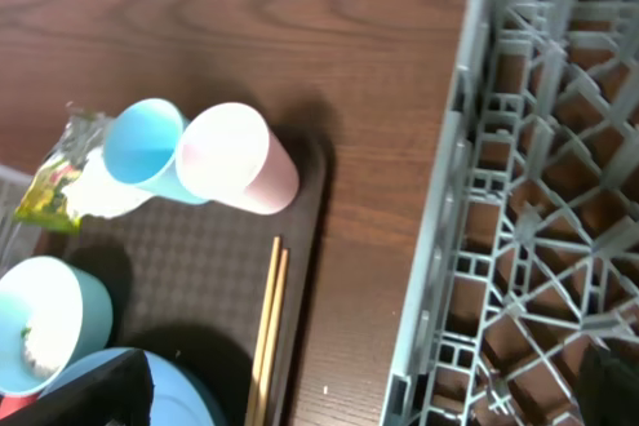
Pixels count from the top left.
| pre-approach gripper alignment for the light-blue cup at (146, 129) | Left 19 cm / up 0 cm |
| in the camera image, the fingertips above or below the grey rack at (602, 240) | Below |
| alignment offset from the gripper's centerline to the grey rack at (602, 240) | Right 15 cm / down 5 cm |
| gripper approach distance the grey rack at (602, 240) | 18 cm |
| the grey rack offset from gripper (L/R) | Right 15 cm |
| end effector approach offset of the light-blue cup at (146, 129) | 28 cm |
